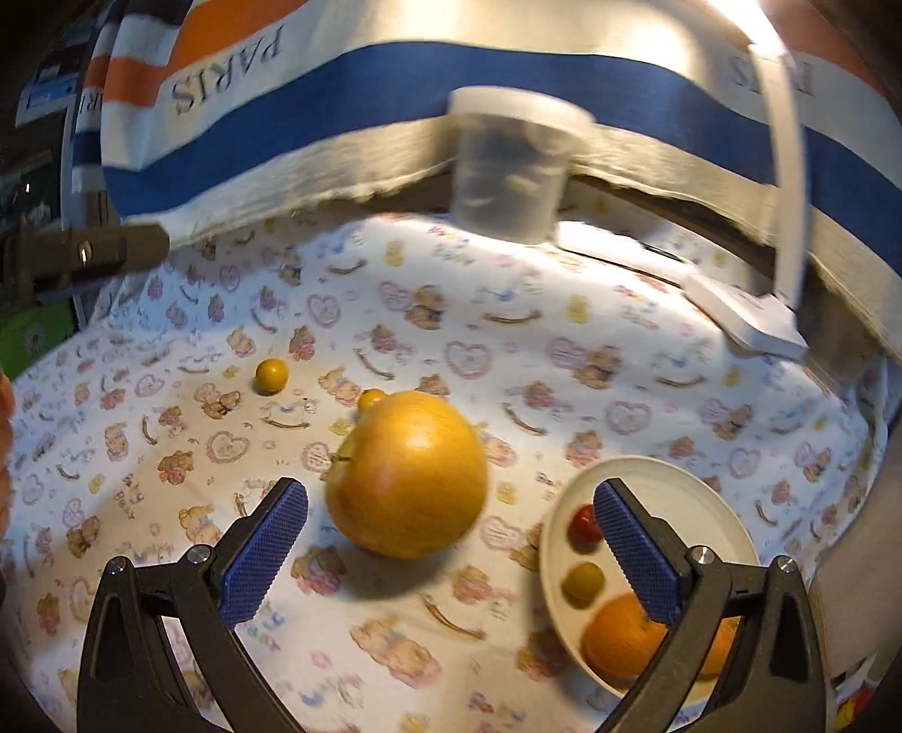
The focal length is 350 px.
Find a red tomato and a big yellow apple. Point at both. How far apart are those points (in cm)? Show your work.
Red tomato: at (583, 523), depth: about 19.2 cm
Big yellow apple: at (406, 473), depth: about 14.0 cm
Difference in the image plane: about 11.3 cm
Depth difference = 19.2 - 14.0 = 5.2 cm
Distance = sqrt(difference in the image plane^2 + depth difference^2) = sqrt(11.3^2 + 5.2^2) = 12.4 cm
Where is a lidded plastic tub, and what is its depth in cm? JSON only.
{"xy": [514, 169], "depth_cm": 19.6}
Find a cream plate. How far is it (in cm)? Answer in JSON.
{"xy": [716, 508], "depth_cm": 20.9}
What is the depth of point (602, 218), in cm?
27.6
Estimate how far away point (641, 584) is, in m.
0.069
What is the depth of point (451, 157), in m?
0.233
